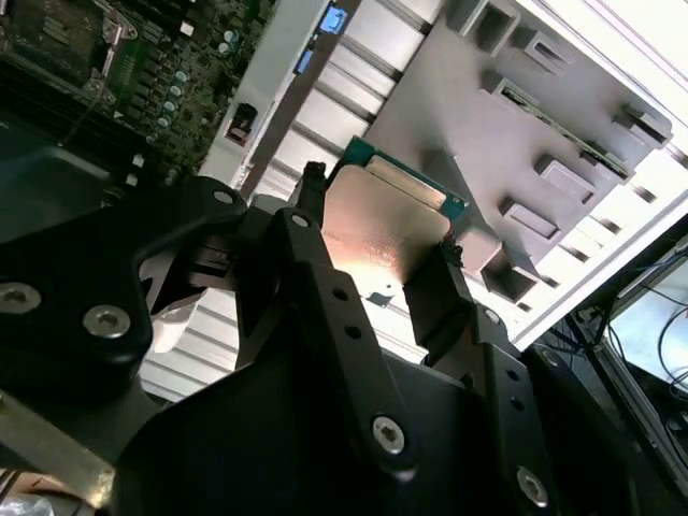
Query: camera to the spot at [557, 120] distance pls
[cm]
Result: 35.1 centimeters or so.
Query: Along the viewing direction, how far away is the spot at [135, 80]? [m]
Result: Looks like 0.329 meters.
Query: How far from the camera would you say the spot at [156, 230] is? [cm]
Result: Depth: 8.5 centimeters.
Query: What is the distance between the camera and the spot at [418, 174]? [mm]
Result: Roughly 139 millimeters.
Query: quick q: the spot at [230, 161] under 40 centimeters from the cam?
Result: yes
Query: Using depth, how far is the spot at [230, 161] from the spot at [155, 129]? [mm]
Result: Around 184 millimeters.
